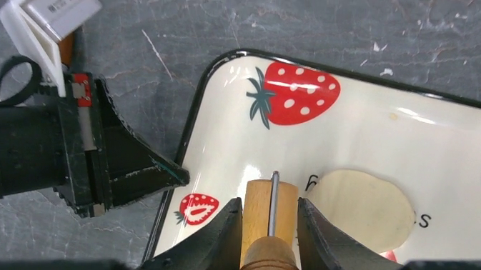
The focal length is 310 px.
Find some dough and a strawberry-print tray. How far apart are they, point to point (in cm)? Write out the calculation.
Dough: at (362, 203), depth ~ 26.3 cm
Strawberry-print tray: at (303, 118), depth ~ 28.3 cm
Difference in the image plane ~ 9.0 cm
Depth difference = 28.3 - 26.3 = 2.0 cm
Total distance = sqrt(difference in the image plane**2 + depth difference**2) = sqrt(9.0**2 + 2.0**2) = 9.2 cm
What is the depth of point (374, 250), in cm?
25.8
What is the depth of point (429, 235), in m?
0.256
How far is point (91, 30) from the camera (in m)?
0.341
